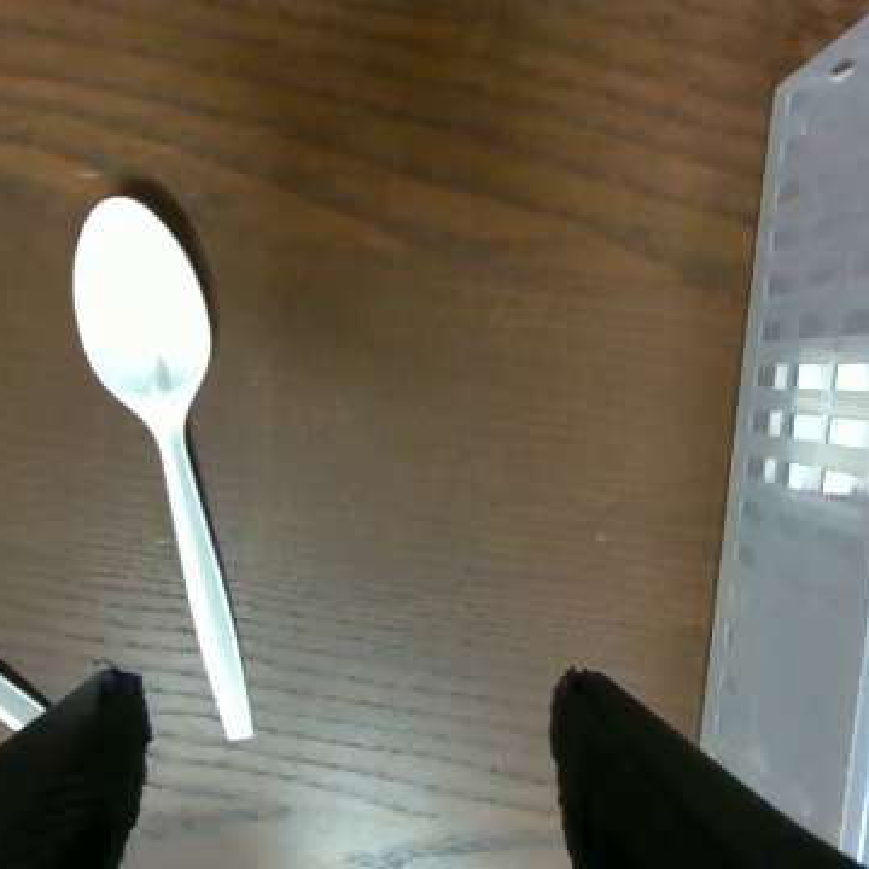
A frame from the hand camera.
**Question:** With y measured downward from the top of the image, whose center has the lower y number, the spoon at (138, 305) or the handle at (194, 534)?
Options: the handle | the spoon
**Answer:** the spoon

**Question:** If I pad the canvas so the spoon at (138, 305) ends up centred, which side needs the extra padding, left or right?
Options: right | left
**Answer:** left

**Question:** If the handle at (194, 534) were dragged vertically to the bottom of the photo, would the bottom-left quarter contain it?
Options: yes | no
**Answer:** yes

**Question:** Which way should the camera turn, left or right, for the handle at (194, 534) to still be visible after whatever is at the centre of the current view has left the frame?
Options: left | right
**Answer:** left

